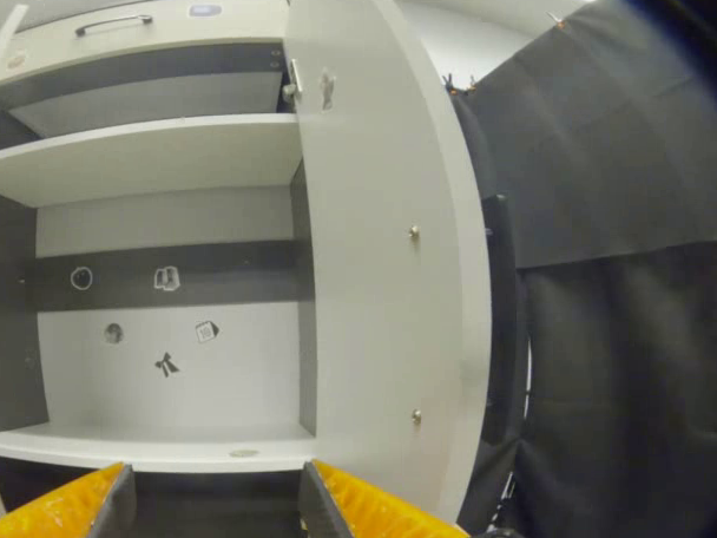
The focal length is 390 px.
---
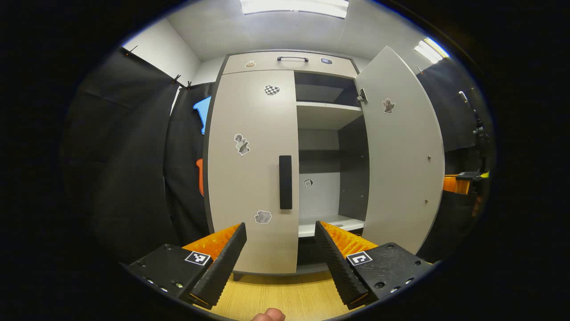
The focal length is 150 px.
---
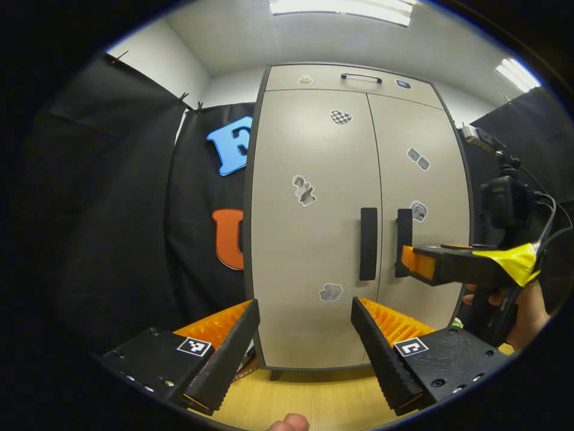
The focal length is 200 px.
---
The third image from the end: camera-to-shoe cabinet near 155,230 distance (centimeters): 31.1
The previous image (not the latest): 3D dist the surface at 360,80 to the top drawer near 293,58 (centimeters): 25.0
